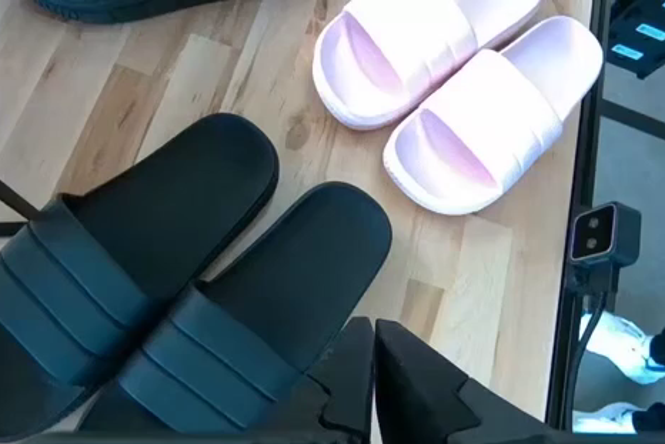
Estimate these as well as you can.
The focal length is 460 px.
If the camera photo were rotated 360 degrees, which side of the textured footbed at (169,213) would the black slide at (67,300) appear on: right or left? Left
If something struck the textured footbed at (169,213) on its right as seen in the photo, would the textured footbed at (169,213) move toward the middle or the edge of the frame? The edge
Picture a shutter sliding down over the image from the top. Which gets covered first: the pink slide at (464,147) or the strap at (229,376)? The pink slide
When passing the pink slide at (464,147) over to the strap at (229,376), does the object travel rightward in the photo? No
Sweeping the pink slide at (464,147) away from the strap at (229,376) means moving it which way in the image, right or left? Right
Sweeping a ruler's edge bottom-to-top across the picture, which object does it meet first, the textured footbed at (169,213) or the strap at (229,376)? The strap
